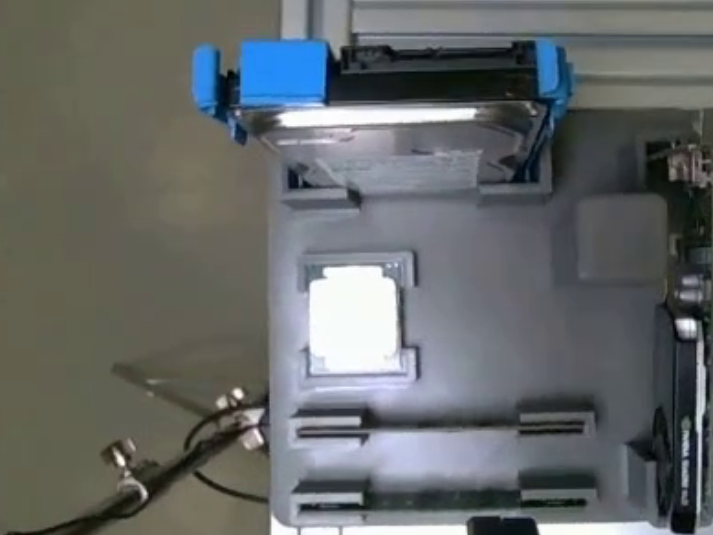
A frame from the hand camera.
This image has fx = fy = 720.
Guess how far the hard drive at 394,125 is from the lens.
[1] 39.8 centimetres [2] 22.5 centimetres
[2]
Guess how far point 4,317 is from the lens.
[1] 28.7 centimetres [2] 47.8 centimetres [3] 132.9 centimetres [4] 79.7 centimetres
[3]
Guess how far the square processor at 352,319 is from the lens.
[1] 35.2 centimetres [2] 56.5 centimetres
[1]
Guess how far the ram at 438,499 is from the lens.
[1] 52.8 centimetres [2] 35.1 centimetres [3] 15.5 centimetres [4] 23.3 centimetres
[2]
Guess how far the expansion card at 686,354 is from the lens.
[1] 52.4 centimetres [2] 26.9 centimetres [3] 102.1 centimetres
[2]
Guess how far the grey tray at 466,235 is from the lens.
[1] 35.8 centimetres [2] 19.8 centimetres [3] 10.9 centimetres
[1]
